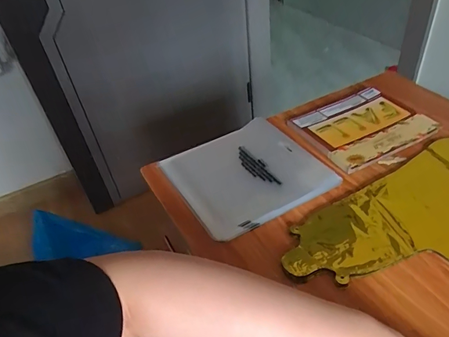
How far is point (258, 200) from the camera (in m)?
0.558
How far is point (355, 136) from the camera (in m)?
0.631
